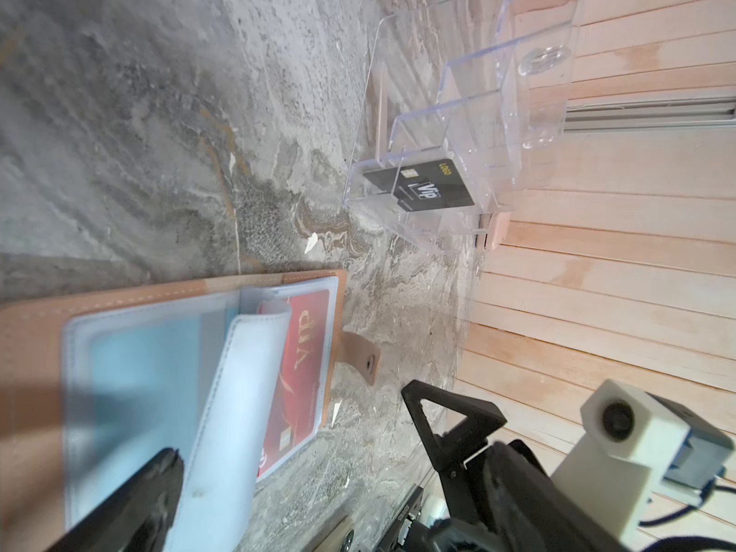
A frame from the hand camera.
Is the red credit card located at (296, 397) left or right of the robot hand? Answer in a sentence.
In the photo, the red credit card located at (296, 397) is found to the left of the gripper.
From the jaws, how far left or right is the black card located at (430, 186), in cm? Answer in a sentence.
The off-center distance of the black card located at (430, 186) from the gripper centerline is 6.4 centimeters right.
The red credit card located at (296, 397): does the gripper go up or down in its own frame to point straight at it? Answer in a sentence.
In the end effector's frame, pointing straight at the red credit card located at (296, 397) requires the gripper to move down.
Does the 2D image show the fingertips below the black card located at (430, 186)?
Yes.
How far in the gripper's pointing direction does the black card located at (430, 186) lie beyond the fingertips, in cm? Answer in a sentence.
To be level with the black card located at (430, 186), the gripper must still advance 14.6 centimeters.
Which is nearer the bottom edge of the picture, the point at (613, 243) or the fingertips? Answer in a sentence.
The fingertips are closer to the bottom edge than the point at (613, 243).
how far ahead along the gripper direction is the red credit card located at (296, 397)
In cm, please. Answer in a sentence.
Measured along the approach axis, the fingertips are short of the red credit card located at (296, 397) by 6.8 centimeters.
